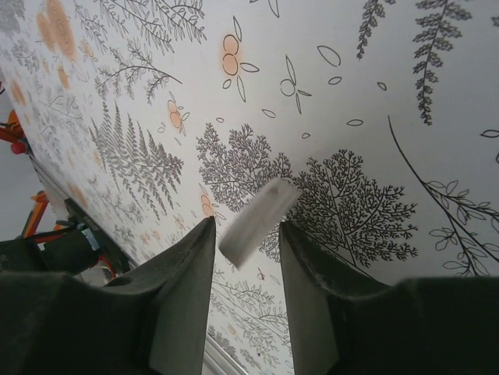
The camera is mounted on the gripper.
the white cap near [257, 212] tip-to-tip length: 4 centimeters
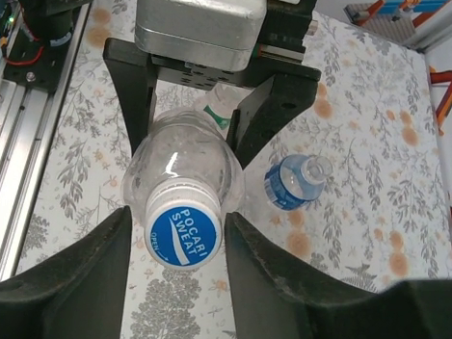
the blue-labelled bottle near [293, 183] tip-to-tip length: 9 centimeters
